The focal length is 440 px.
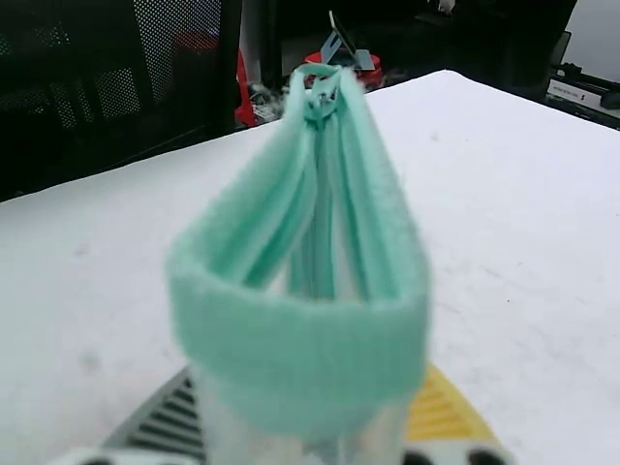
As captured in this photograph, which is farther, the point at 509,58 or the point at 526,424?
the point at 509,58

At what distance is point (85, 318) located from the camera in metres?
0.321

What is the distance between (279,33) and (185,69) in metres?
1.603

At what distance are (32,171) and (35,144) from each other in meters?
0.041

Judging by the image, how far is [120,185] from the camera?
45.5 centimetres

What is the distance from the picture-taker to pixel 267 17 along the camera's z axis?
6.666ft

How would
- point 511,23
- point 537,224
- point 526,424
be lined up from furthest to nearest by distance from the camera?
point 511,23
point 537,224
point 526,424

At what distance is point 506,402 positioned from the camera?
0.270 m

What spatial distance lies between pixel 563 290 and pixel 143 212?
371mm

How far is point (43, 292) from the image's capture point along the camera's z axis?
341mm

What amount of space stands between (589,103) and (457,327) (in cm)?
141.3

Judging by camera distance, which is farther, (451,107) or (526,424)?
(451,107)

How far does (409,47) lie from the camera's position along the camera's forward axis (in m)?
1.527

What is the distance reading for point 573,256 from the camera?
0.372 m

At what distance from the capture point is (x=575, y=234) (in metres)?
0.395

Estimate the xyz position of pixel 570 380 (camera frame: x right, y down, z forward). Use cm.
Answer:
(16.7, 9.3, 28.1)

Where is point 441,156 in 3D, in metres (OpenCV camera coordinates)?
(0.150, -0.090, 0.502)

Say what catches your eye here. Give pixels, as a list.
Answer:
- pouch [301,292]
